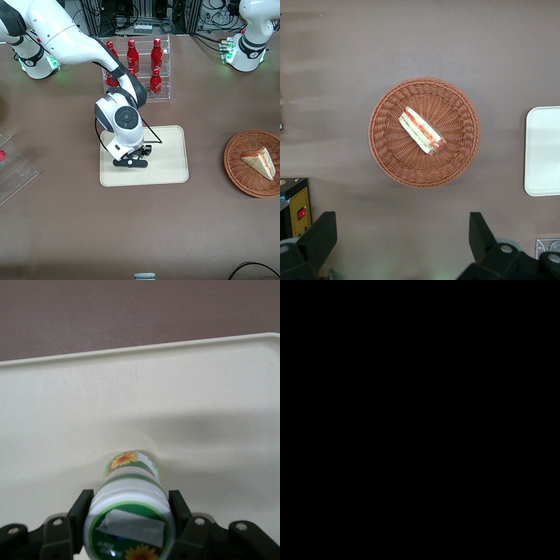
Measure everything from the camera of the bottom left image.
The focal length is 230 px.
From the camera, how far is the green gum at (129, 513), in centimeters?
That's 12.4cm.

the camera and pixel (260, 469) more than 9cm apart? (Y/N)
Y

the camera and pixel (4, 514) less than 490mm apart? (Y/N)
Y

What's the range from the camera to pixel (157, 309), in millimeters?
Approximately 200mm.

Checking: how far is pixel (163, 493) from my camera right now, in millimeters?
It's 138mm away.

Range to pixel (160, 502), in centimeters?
Depth: 12.6cm.

